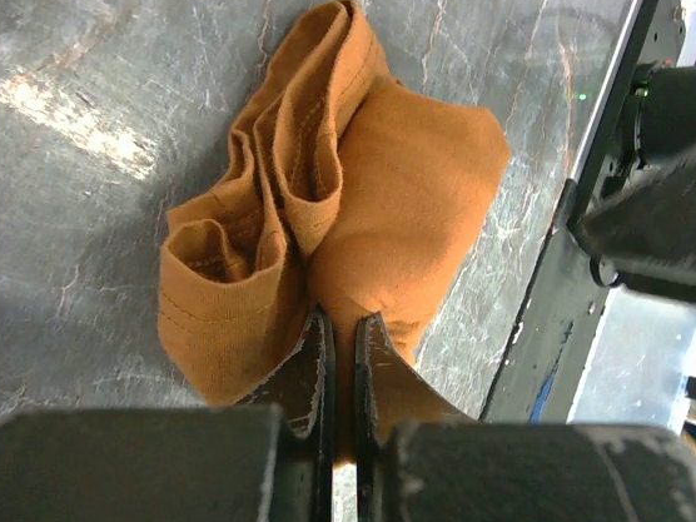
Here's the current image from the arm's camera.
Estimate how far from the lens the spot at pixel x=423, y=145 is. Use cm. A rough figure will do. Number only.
14
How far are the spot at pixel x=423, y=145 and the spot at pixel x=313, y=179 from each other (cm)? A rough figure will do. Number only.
3
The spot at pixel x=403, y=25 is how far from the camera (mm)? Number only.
174
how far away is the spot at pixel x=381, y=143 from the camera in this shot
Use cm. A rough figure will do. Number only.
14
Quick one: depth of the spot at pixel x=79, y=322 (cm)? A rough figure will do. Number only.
12
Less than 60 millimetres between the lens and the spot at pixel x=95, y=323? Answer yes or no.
No.
